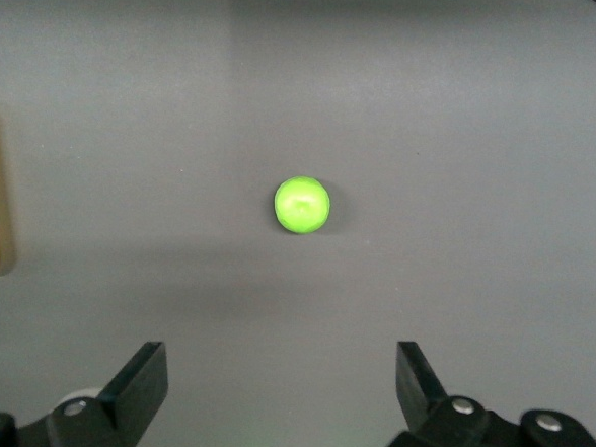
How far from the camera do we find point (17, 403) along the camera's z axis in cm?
66.8

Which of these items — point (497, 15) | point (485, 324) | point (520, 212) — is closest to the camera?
point (497, 15)

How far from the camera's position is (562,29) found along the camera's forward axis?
1.694ft

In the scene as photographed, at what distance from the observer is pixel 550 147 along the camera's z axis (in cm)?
54.9

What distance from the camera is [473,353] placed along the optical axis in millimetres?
621

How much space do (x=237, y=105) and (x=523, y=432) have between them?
1.713ft

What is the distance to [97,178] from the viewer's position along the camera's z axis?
1.906ft

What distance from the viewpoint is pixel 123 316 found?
628 millimetres

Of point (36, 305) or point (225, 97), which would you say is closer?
point (225, 97)

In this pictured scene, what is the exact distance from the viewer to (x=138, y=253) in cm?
60.4

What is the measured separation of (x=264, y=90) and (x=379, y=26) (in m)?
0.178

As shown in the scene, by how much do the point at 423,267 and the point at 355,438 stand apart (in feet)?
1.044

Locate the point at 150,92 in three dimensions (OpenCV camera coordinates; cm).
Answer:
(-20.9, -18.5, 55.1)

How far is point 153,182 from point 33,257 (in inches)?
9.14

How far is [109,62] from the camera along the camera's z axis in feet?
1.785

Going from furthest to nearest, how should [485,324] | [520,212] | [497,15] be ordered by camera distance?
[485,324], [520,212], [497,15]

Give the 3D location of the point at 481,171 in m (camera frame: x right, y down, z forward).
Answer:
(0.265, -0.074, 0.560)

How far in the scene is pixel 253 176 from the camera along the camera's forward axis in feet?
1.877

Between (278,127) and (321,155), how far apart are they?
0.074 metres

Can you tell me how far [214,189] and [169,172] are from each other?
0.070 m

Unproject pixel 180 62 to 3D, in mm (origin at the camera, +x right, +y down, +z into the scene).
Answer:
(-163, -225, 541)

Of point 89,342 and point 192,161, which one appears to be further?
point 89,342

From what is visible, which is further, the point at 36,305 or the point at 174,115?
the point at 36,305
